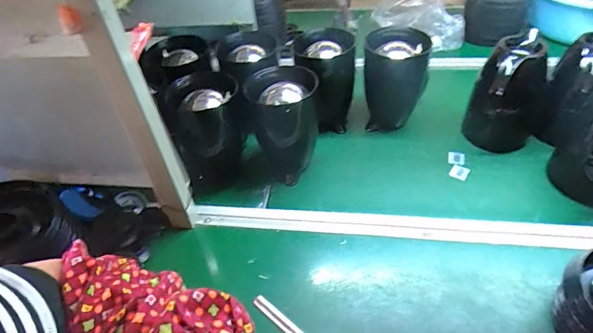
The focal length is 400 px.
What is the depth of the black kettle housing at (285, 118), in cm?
76.6
